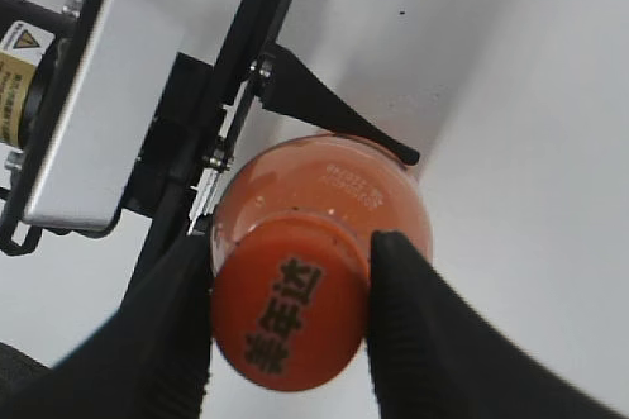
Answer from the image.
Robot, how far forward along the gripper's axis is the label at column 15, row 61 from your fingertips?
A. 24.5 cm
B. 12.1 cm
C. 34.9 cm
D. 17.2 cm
B
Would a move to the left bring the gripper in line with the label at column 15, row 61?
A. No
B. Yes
B
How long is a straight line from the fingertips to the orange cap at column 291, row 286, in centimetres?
1.2 cm
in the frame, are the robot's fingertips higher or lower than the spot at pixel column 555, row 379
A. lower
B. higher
B
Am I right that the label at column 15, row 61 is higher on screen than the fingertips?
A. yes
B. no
A
